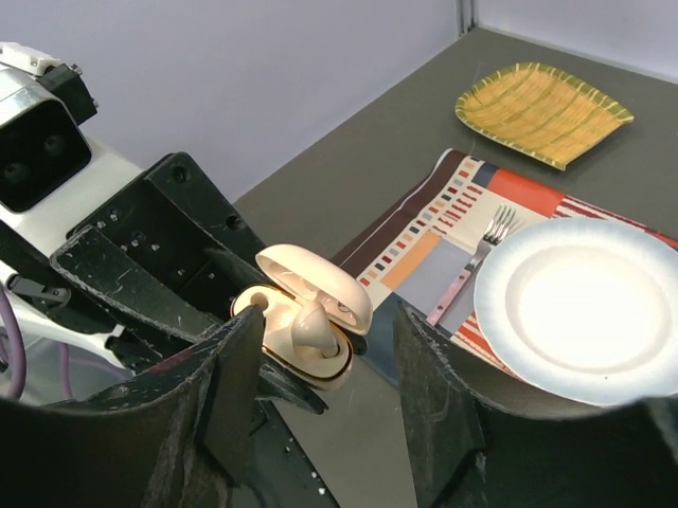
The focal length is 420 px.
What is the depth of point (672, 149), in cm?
52.4
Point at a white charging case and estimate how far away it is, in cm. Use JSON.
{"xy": [307, 277], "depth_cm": 15.2}
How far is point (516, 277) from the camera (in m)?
0.452
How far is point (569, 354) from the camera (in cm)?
40.4
